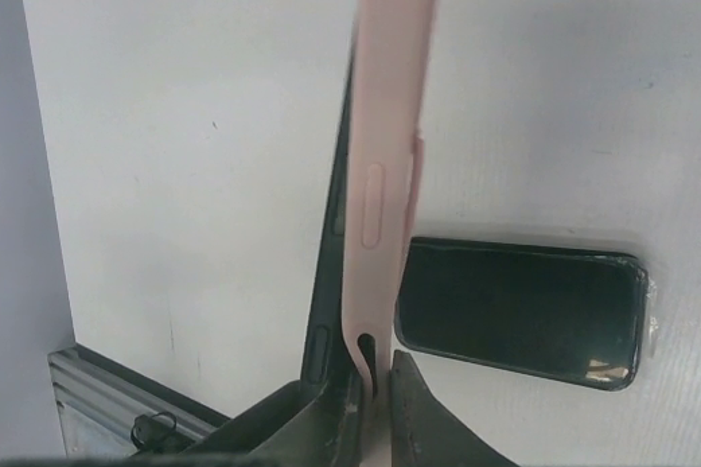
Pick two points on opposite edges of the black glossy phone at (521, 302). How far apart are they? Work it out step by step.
Actual size ≈ 7.5 cm
Edges: (512, 371), (530, 247)
Size in pixels = √((530 − 512)² + (371 − 247)²) = 125 px
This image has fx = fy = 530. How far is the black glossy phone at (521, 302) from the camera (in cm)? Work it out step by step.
Distance = focal length × actual size / size in pixels = 530 × 7.5 / 125 = 31.8 cm
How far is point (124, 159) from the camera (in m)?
0.506
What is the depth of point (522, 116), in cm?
28.6
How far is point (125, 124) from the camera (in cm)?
49.2
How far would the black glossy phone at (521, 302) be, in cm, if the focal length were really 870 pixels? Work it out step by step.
Distance = focal length × actual size / size in pixels = 870 × 7.5 / 125 = 52.2 cm
